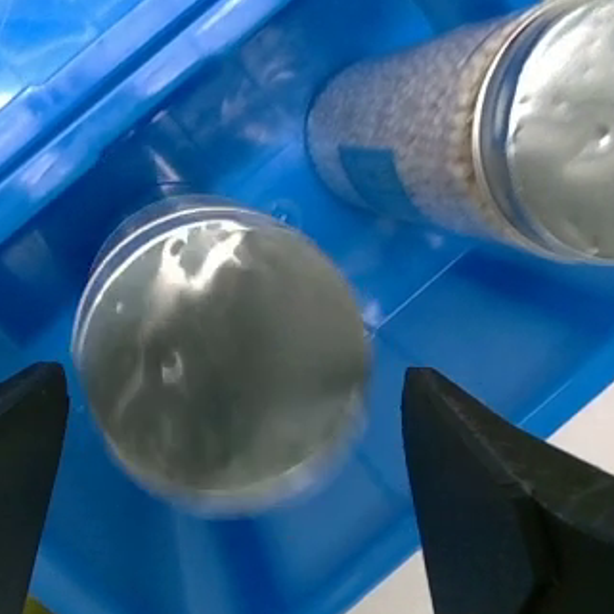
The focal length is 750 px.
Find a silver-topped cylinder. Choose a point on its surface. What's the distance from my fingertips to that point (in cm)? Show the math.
Where the fingertips would meet: pixel (230, 382), depth ≈ 14.9 cm
Silver-topped cylinder: pixel (570, 129), depth ≈ 15.3 cm
Forward = object depth - fingertip depth = 15.3 - 14.9 = 0.4 cm
Right of the fingertips ≈ 6.9 cm
Down from the fingertips ≈ -5.1 cm
Distance = sqrt(forward^2 + right^2 + down^2) = sqrt(0.4^2 + 6.9^2 + (-5.1)^2) = 8.6 cm
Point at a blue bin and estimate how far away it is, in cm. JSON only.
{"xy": [201, 605], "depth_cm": 24.2}
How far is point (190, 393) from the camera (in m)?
0.154
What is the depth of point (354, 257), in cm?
30.9
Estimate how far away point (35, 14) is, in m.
0.267
